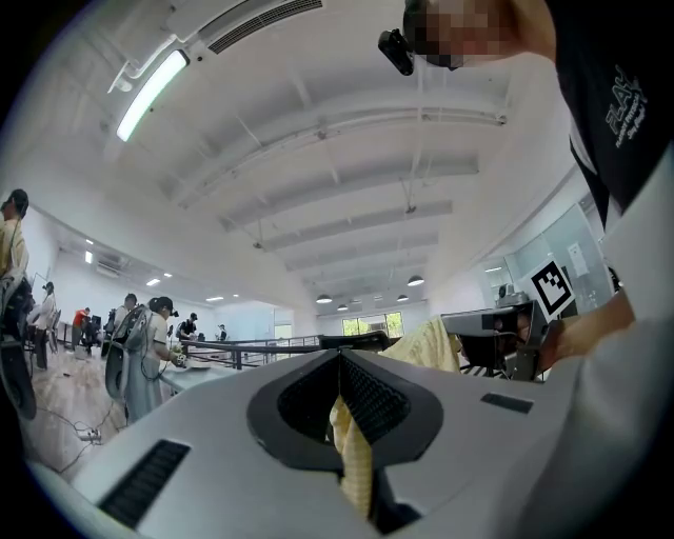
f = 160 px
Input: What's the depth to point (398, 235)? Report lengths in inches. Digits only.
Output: 192.5
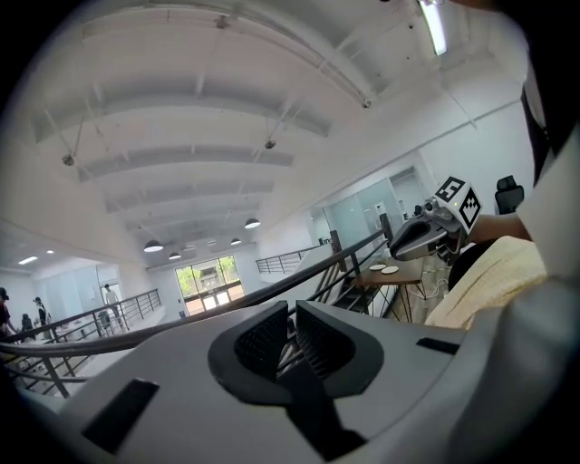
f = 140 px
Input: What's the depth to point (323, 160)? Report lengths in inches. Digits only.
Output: 132.7
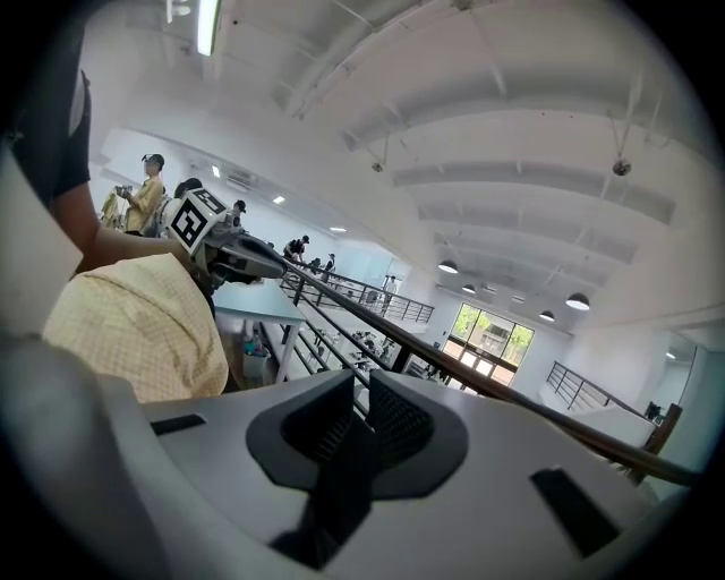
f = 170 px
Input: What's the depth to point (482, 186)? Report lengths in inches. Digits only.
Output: 108.8
